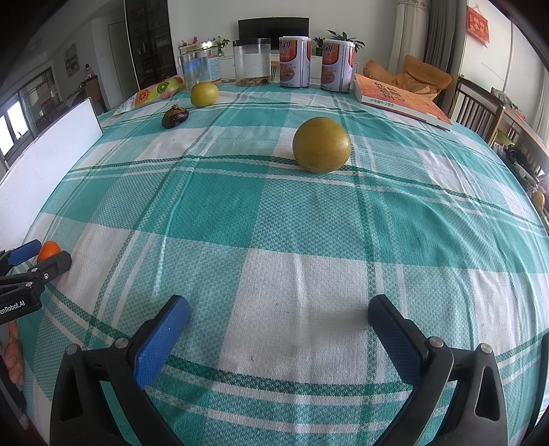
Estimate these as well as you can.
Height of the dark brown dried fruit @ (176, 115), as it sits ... 2.5 cm.
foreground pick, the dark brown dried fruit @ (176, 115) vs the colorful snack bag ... The dark brown dried fruit.
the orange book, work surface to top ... 3.1 cm.
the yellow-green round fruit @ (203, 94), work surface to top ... 4.0 cm.
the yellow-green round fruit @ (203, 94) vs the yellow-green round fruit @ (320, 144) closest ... The yellow-green round fruit @ (320, 144).
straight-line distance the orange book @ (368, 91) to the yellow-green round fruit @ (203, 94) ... 29.4 cm.
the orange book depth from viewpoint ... 29.9 cm.
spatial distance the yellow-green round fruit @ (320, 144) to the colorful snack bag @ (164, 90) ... 44.9 cm.
